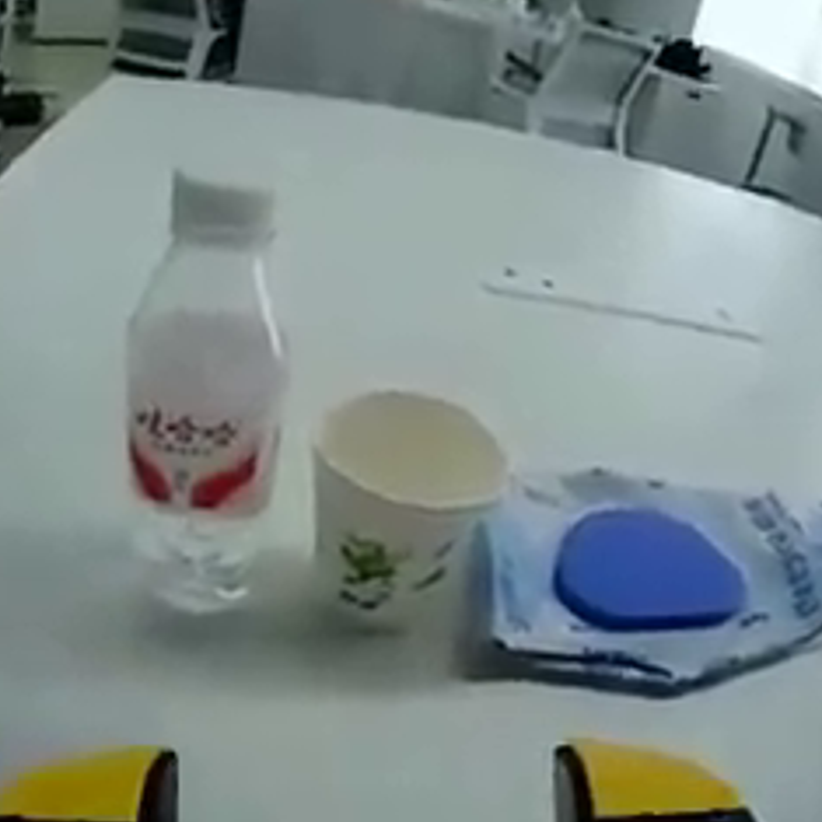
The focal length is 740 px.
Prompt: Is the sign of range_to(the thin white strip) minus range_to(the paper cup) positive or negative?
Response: Positive.

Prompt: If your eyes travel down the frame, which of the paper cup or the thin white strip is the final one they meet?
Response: The paper cup.

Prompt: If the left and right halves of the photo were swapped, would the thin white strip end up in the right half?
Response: No.

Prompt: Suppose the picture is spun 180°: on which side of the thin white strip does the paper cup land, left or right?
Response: Right.

